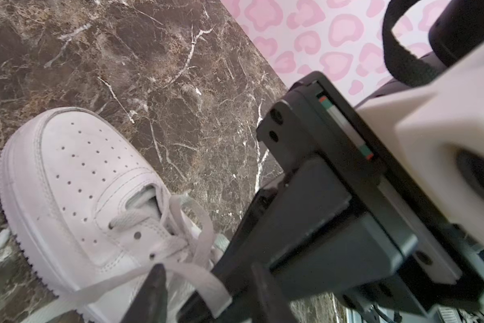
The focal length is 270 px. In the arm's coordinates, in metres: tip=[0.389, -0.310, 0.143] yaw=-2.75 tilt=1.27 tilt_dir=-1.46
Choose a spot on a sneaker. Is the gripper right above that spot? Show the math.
Sneaker: at (97, 219)
Spot straight below the gripper: (82, 314)
Offset right in the image: about -0.016 m, ignoring height (the point only appears right of the landing spot because of the viewpoint)
Offset up in the image: about 0.037 m
Image right, in the arm's axes = (cos(yaw), sin(yaw)) = (cos(-2.75), sin(-2.75)) = (-0.924, -0.382)
Image up, in the arm's axes = (-sin(yaw), cos(yaw)) = (0.382, -0.924)
Move = offset right * image right + offset up * image up = -0.016 * (-0.924, -0.382) + 0.037 * (0.382, -0.924) = (0.029, -0.028) m
Goal = tip + move = (0.389, -0.310) + (0.029, -0.028) = (0.418, -0.338) m
Distance to move = sqrt(0.029^2 + (-0.028)^2) = 0.040 m
Lined up (within 0.02 m)? 0.040 >= 0.02, so no
